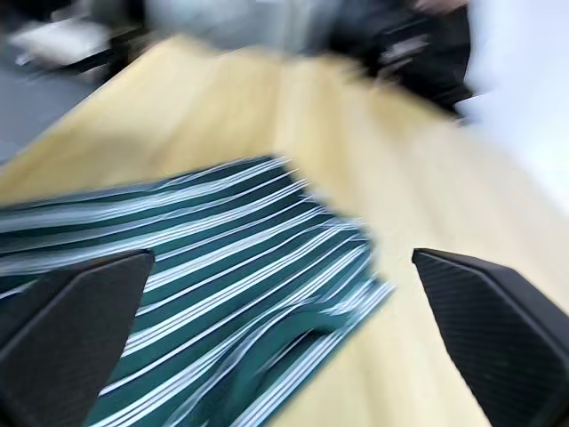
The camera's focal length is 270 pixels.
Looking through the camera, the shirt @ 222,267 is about 22.8 cm away.
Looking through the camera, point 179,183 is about 27.3 cm away.
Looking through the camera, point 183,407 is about 16.4 cm away.
